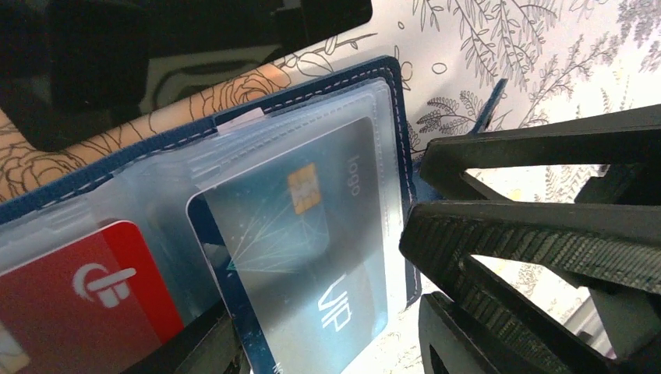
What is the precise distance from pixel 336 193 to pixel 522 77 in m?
0.112

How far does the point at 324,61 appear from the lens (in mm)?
91

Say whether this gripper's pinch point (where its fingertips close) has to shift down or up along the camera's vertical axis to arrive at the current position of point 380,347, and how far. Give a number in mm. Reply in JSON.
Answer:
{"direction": "down", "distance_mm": 38}

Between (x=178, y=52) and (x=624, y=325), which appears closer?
(x=178, y=52)

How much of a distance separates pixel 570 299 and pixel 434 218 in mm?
329

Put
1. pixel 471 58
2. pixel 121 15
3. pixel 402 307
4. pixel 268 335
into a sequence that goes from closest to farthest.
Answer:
pixel 121 15 → pixel 268 335 → pixel 471 58 → pixel 402 307

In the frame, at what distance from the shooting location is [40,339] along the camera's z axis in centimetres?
6.4

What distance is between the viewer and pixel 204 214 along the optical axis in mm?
76

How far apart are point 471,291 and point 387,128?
5.4cm

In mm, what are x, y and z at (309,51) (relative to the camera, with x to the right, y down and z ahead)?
(-6, -35, 88)

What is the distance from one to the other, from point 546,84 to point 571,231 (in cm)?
13.2

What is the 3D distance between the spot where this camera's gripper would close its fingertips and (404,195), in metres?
0.048

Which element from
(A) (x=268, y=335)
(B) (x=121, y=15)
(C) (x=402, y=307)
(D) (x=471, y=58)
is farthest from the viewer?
(C) (x=402, y=307)

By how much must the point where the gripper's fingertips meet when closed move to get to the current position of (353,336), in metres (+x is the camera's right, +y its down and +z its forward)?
(0.006, 0.022, 0.032)

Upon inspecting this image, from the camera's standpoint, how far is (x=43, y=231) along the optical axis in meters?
0.062

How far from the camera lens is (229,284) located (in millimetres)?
83

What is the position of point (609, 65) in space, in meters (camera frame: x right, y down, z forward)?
(0.171, -0.074, 0.205)

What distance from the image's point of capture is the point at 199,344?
6.3 cm

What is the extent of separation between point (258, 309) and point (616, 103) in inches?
10.79

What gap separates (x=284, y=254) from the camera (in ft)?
0.303

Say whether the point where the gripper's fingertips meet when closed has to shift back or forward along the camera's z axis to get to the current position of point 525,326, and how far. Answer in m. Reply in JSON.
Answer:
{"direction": "back", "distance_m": 0.017}

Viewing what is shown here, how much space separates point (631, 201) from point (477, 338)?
0.080 meters

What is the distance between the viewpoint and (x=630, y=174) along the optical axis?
0.102 metres

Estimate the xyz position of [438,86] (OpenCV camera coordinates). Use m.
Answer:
(0.038, -0.036, 0.121)

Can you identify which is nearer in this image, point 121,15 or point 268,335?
point 121,15

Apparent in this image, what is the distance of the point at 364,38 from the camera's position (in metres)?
0.096

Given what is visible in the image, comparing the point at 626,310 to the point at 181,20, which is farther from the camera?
the point at 626,310
